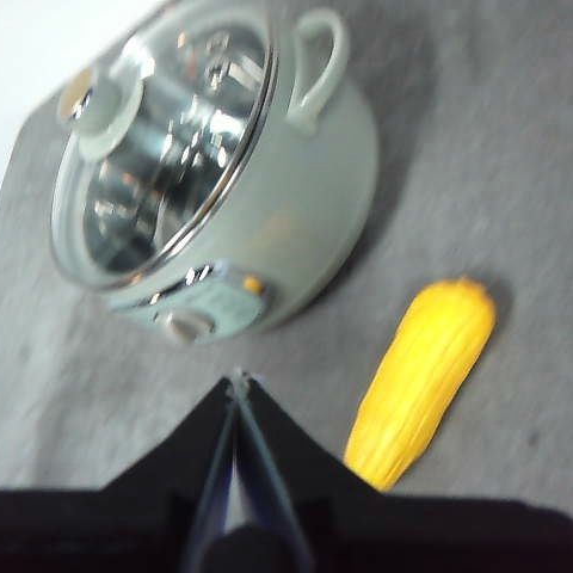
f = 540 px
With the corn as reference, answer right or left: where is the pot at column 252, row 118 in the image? left
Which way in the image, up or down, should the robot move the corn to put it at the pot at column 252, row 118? up
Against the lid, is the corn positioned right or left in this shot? right
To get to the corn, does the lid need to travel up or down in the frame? down
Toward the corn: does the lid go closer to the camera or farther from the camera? closer
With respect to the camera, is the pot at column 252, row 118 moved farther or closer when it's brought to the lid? farther
